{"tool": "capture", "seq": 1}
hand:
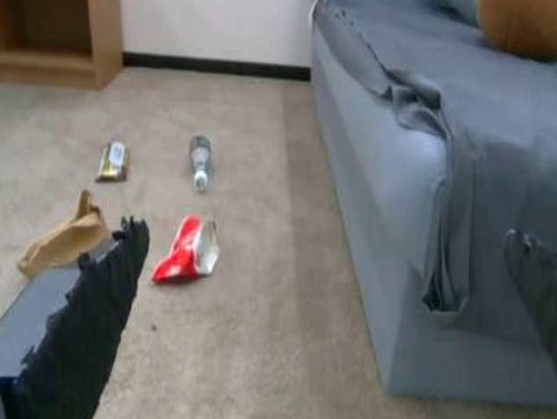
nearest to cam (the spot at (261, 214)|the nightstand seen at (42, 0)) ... the spot at (261, 214)
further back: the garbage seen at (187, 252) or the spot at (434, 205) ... the garbage seen at (187, 252)
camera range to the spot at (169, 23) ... 186.2 cm
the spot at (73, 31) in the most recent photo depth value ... 183.2 cm
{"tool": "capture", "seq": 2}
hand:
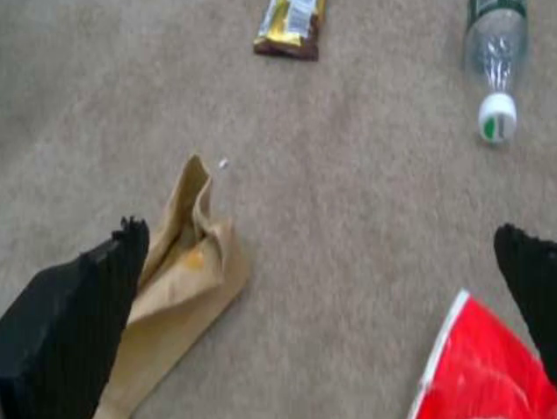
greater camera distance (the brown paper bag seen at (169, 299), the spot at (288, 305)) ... the spot at (288, 305)
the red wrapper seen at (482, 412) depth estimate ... 24.1 cm
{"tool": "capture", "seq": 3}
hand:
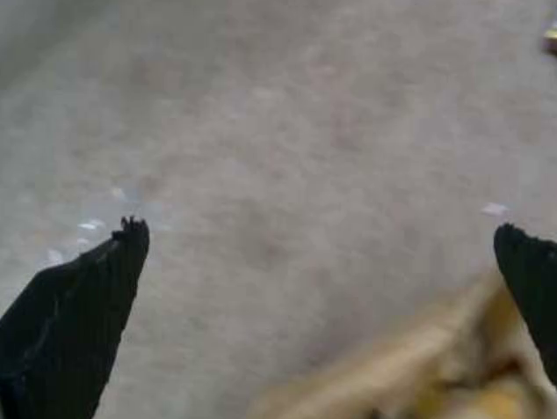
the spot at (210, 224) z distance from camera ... 29.1 cm
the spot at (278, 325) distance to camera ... 25.8 cm
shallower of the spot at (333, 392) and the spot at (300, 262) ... the spot at (333, 392)
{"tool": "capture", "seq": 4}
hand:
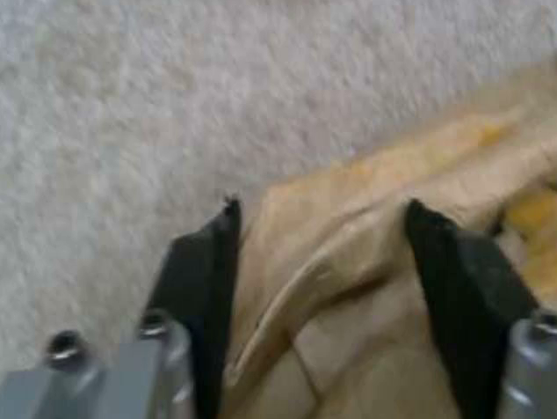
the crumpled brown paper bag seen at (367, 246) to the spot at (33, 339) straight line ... 10.6 cm
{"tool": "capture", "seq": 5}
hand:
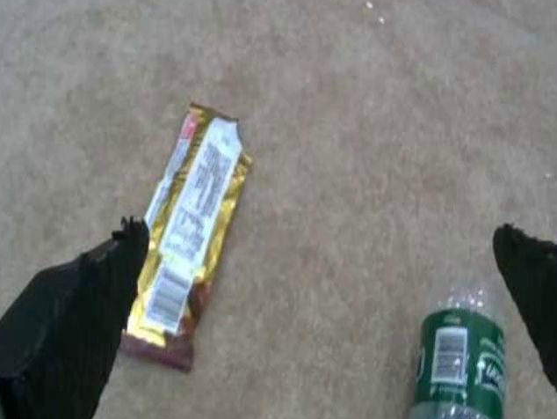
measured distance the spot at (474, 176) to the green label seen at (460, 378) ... 23.6 cm
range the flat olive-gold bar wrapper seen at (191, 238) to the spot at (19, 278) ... 12.6 cm
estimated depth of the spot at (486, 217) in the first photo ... 44.4 cm
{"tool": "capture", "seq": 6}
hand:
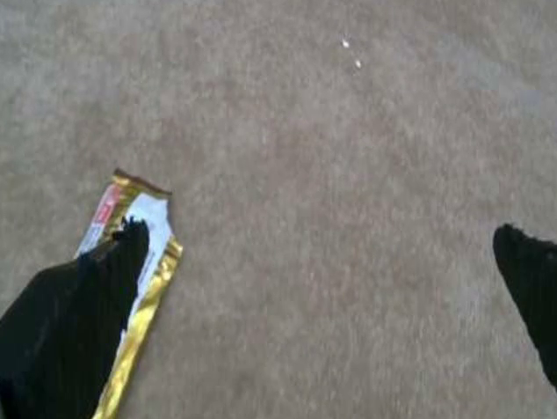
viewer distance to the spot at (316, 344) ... 31.8 cm
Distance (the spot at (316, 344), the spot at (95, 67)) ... 28.4 cm
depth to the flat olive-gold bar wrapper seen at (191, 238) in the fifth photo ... 33.4 cm
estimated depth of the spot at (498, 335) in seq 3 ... 18.6 cm
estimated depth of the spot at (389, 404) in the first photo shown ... 59.7 cm
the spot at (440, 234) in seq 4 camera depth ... 11.0 cm
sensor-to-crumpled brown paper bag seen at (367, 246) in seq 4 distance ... 12.9 cm
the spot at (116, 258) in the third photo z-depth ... 10.6 cm
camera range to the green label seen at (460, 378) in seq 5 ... 26.5 cm
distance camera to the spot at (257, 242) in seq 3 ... 28.3 cm
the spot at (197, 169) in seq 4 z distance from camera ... 15.6 cm
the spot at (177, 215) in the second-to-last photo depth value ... 34.3 cm
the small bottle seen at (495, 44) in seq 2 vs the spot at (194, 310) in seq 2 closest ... the spot at (194, 310) in seq 2
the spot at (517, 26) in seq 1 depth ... 86.9 cm
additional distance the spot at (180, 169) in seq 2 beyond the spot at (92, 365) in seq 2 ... 31.1 cm
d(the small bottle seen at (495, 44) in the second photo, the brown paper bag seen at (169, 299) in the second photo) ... 35.6 cm
